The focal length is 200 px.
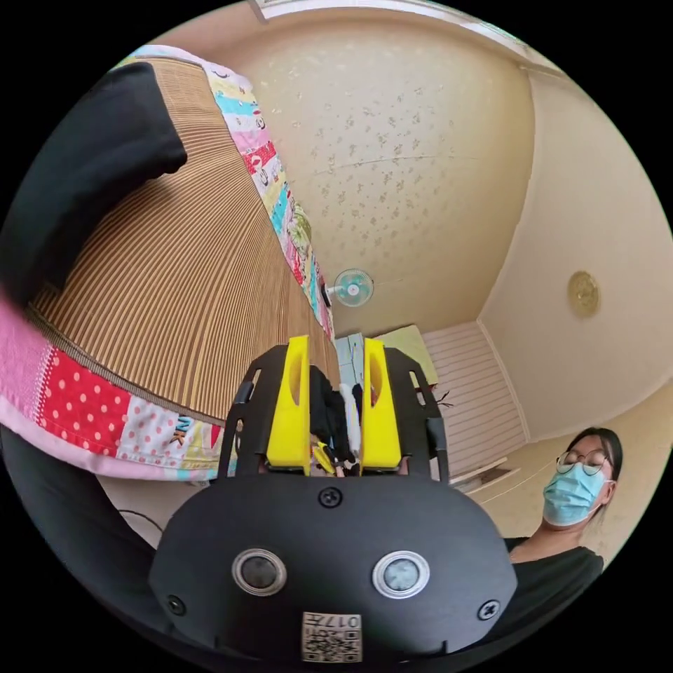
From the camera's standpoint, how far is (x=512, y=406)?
2492 mm

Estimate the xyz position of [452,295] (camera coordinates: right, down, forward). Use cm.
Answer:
(179.0, -75.7, 280.9)

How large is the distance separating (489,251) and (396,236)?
4.948ft

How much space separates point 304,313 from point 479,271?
2783 millimetres

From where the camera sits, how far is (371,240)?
6.388 ft

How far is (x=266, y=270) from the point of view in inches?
28.49

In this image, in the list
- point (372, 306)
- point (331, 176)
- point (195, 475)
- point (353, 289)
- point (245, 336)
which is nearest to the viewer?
point (195, 475)

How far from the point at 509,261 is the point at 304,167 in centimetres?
299.7

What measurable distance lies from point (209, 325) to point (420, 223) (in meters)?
2.226

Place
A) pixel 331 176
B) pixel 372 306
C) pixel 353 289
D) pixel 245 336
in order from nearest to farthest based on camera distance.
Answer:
1. pixel 245 336
2. pixel 331 176
3. pixel 353 289
4. pixel 372 306

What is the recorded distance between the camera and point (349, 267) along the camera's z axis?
86.71 inches

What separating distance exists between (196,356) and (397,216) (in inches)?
83.38

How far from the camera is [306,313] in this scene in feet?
4.027

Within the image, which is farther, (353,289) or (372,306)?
(372,306)

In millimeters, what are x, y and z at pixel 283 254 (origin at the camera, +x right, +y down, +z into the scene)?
(-311, -490, 1005)

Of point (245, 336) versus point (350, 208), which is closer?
point (245, 336)

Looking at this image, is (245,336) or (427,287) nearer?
(245,336)

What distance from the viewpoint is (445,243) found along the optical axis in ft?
6.683

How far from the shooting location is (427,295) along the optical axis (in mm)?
2760

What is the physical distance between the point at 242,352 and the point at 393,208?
6.446 feet

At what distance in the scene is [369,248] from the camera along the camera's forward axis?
2027 mm

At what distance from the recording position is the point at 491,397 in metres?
2.690

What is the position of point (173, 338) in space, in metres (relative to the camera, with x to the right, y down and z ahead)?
(-0.274, -0.007, 0.258)
